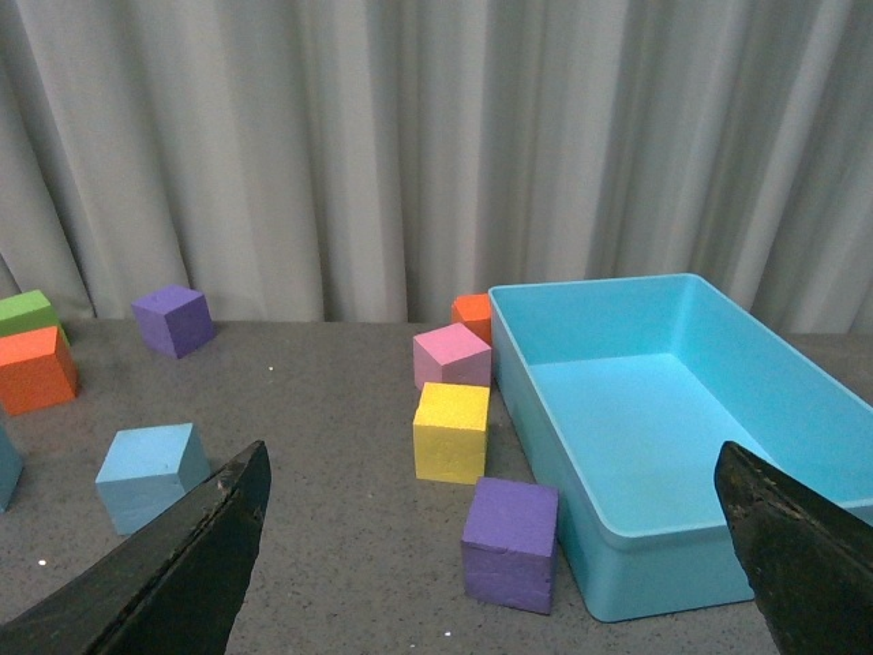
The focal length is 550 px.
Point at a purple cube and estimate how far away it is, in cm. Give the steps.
Position in the image: (510, 542)
Edges: (503, 605), (514, 482)
Size in pixels = √((514 - 503)² + (605 - 482)²) = 123 px
True size ≈ 8.2 cm
Depth = focal length × true size / size in pixels = 550 × 8.2 / 123 = 36.7 cm
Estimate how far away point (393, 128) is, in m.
0.61
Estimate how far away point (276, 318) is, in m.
0.72
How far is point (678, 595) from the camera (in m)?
0.35
